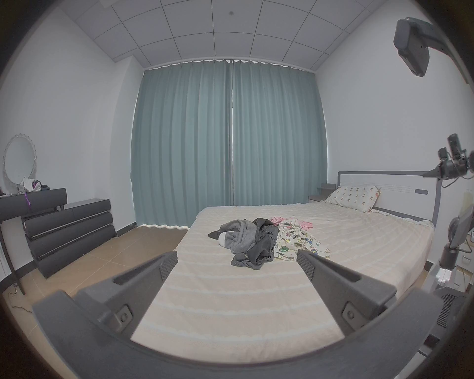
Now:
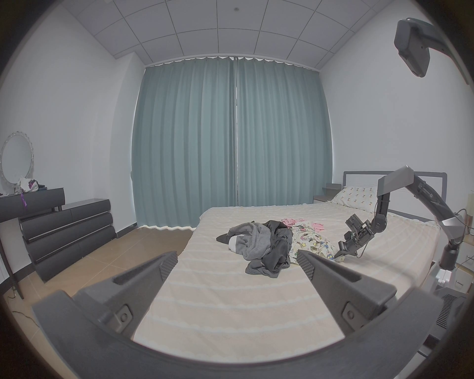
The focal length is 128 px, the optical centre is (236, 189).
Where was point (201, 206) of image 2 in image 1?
[198, 206]
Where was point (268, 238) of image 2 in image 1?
[254, 234]
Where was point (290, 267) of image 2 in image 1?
[273, 260]
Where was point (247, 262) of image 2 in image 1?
[233, 255]
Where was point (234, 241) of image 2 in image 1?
[223, 237]
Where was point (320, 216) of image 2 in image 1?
[311, 215]
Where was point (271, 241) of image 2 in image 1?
[256, 236]
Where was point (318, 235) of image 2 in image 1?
[304, 232]
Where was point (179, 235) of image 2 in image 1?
[177, 234]
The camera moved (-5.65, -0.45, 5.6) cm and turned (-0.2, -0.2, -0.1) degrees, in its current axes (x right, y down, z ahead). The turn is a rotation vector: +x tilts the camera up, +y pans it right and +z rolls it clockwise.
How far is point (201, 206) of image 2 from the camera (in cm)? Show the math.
In image 1: (198, 206)
Lens distortion: small
Corrected for the turn = (198, 206) rotated by (0.2, 0.2, 0.1) degrees = (198, 205)
Disparity in x = 198 − 201 = -3 px, too small to triangulate
Depth by eye ≈ 180.2 cm
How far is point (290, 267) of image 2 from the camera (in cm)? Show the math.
In image 1: (273, 260)
Lens distortion: too large to triangulate
Depth by eye ≈ 44.3 cm
